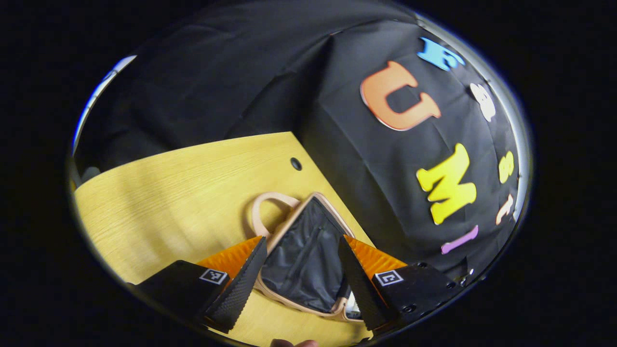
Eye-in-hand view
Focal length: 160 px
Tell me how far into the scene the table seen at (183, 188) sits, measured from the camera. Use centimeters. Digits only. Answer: 15.2
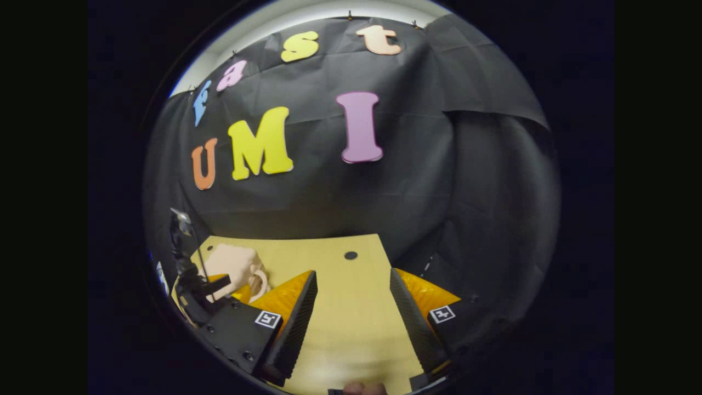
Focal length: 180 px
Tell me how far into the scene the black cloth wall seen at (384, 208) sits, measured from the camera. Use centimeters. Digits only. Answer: 80.3
